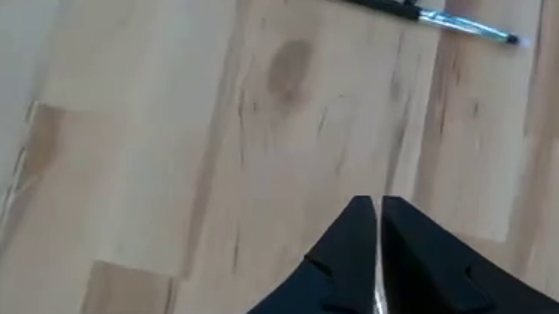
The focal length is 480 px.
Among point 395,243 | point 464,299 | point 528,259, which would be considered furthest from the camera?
point 528,259

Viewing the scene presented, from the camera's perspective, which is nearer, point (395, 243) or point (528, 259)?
point (395, 243)

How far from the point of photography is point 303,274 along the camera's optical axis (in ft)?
0.23

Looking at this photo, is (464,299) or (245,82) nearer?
(464,299)

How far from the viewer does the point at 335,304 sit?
0.06 m

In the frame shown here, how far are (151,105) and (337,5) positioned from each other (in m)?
0.10

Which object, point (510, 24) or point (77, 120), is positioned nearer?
point (510, 24)

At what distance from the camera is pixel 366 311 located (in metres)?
0.06

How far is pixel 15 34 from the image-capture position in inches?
9.46

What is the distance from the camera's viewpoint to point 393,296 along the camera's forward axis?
8.8 centimetres

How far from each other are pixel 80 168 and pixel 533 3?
0.22 m

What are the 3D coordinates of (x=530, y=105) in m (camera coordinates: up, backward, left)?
(0.023, -0.205, -0.113)

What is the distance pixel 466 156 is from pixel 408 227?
0.14 meters

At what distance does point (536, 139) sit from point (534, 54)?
0.04 m

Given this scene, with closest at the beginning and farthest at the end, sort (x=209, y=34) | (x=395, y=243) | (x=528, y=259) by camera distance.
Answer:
1. (x=395, y=243)
2. (x=528, y=259)
3. (x=209, y=34)

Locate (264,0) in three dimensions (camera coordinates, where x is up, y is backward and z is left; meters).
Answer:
(0.074, -0.226, 0.007)

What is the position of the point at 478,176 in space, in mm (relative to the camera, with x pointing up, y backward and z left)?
(-9, -205, -88)

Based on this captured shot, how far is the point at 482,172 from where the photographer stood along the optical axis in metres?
0.20

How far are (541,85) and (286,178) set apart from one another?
12.4cm

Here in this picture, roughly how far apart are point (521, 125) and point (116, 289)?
0.635ft

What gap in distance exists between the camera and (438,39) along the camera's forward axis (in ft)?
0.70

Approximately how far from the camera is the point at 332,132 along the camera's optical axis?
0.22m

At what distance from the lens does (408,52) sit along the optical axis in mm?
214
